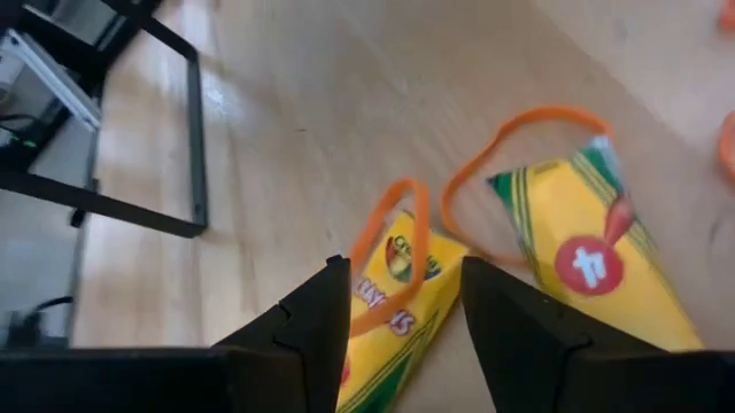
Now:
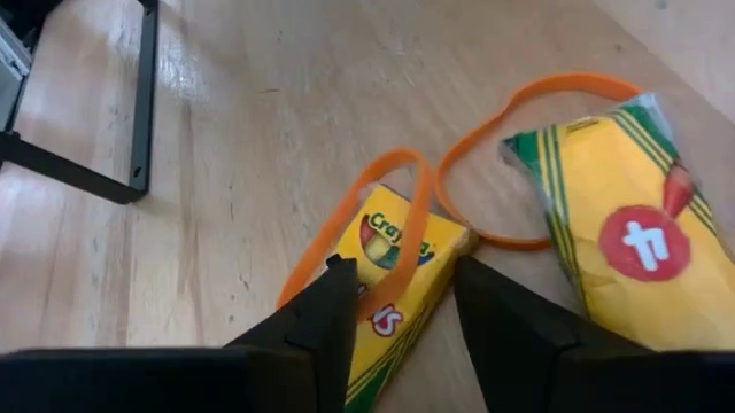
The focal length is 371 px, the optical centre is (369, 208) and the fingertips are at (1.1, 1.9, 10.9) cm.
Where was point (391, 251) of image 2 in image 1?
[408, 267]
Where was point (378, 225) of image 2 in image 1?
[400, 245]
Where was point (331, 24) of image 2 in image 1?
[345, 67]
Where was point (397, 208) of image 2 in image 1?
[413, 230]
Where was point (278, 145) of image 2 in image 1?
[309, 179]
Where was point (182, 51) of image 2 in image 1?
[223, 95]
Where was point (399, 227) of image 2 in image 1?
[412, 246]
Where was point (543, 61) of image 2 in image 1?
[525, 94]
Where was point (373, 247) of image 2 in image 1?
[395, 264]
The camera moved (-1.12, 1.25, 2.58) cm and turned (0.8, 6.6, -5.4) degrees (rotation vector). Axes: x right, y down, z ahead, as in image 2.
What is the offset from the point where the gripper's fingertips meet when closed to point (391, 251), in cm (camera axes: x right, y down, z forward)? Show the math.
In image 1: (408, 267)
Lens distortion: small
Corrected for the turn = (408, 267) rotated by (-0.8, -6.6, 5.4) degrees = (359, 273)
Parallax in x = 359 - 391 = -32 px
Pixels from centre = 359 - 369 = -10 px
Depth = (focal length * move right - pixels from centre * move ahead) / parallax = (371 * (-1.12) - (-10) * 2.58) / (-32) = (-415.52 - (-25.8)) / (-32) = -389.72 / (-32) = 12.2 cm
Right of the camera = (x - centre x) * depth / focal length = (391 - 369) * 12.2 / 371 = 0.7 cm
Down from the camera = (y - centre y) * depth / focal length = (251 - 208) * 12.2 / 371 = 1.4 cm
From the fingertips = (right, down, depth) - fingertips = (0.7, 1.4, 12.2) - (1.1, 1.9, 10.9) = (-0.4, -0.5, 1.3) cm
Between the fingers? maybe
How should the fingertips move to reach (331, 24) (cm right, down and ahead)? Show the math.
In image 1: (345, 67)
Lens distortion: small
Corrected for the turn = (345, 67) rotated by (-0.8, -6.6, 5.4) degrees = (315, 68)
Parallax in y = 68 - 24 = 44 px
Pixels from centre = 68 - 208 = -140 px
Depth = (focal length * move down - pixels from centre * move ahead) / parallax = (371 * 1.25 - (-140) * 2.58) / 44 = (463.75 - (-361.2)) / 44 = 824.95 / 44 = 18.7 cm
Right of the camera = (x - centre x) * depth / focal length = (331 - 369) * 18.7 / 371 = -1.9 cm
Down from the camera = (y - centre y) * depth / focal length = (24 - 208) * 18.7 / 371 = -9.3 cm
From the fingertips = (right, down, depth) - fingertips = (-1.9, -9.3, 18.7) - (1.1, 1.9, 10.9) = (-3.0, -11.2, 7.8) cm
Between the fingers? no
